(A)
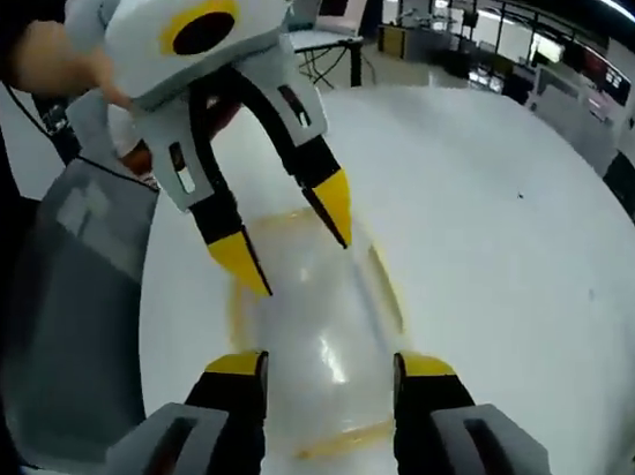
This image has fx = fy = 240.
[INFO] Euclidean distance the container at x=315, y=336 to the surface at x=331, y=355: 24 millimeters
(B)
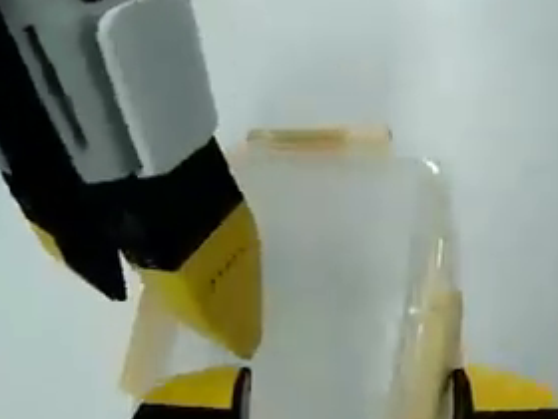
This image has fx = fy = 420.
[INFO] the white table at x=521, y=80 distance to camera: 225 millimeters
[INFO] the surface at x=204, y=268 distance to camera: 93 millimeters
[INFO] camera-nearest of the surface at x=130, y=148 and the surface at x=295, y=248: the surface at x=130, y=148
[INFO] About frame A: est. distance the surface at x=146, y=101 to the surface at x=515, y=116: 905 millimeters
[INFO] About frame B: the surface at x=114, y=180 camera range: 79 millimeters
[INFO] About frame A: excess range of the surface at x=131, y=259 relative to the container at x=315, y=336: 74 millimeters
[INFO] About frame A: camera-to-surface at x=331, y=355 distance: 201 millimeters
